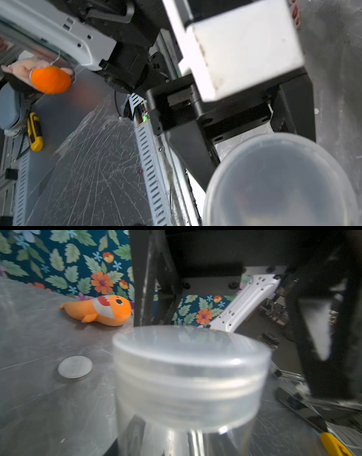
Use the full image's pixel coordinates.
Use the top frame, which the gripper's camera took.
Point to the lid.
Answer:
(280,221)

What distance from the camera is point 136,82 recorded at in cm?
46.7

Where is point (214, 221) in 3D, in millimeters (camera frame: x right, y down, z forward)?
(12, 34, 80)

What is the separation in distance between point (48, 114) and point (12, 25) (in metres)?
0.491

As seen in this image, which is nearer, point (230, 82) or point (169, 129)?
point (230, 82)

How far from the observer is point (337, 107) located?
0.308 m

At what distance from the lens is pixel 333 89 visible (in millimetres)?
320

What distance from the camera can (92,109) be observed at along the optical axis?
2.250ft

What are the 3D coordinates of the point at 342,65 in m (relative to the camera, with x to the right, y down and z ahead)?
(0.258, -0.072, 0.324)

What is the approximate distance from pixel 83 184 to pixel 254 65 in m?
0.596

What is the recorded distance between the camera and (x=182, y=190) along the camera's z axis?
16.80 inches

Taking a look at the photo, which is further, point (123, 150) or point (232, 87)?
point (123, 150)

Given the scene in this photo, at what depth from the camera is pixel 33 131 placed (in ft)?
2.531

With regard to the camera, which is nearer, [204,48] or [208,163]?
[204,48]

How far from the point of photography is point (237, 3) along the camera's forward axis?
62 millimetres

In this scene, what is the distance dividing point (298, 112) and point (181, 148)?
0.073 metres

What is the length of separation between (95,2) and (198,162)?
0.151 metres

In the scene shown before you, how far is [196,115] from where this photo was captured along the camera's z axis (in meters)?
0.140
